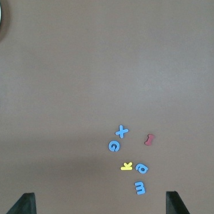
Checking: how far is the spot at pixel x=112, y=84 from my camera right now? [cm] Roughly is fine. approx. 64 centimetres
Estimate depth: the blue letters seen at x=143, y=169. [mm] approx. 634 millimetres
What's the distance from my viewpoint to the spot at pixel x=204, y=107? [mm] approx. 617 millimetres
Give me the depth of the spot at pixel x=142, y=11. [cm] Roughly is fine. approx. 62 centimetres
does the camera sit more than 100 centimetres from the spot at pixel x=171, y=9 no
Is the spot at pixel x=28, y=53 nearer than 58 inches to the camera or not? yes
